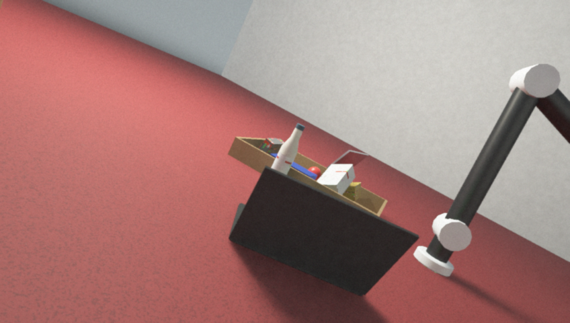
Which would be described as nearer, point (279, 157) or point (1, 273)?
point (1, 273)

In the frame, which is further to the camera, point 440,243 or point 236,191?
point 440,243

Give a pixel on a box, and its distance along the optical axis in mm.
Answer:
[338,177], 1404 mm

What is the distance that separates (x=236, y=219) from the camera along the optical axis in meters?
0.850

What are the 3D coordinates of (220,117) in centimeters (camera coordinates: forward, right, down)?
(219.2, -37.7, -25.9)

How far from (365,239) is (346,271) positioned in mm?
98

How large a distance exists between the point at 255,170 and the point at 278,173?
74.0cm

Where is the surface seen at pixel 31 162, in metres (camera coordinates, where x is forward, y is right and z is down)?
(0.693, -0.470, 0.002)

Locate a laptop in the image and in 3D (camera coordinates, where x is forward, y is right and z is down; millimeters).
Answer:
(318, 233), at (715, 64, 137)

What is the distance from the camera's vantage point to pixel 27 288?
1.386ft

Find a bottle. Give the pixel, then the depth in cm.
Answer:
(288, 151), 128.1 cm

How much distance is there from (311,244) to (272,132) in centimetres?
189.3

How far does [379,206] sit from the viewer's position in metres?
1.629

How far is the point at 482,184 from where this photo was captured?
1.177 metres

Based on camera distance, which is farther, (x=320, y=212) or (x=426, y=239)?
(x=426, y=239)

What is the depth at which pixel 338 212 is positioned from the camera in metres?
0.682

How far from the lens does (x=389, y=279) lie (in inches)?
37.98

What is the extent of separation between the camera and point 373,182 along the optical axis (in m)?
2.576

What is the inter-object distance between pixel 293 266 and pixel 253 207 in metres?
0.166

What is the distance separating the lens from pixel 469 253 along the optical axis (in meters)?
1.765
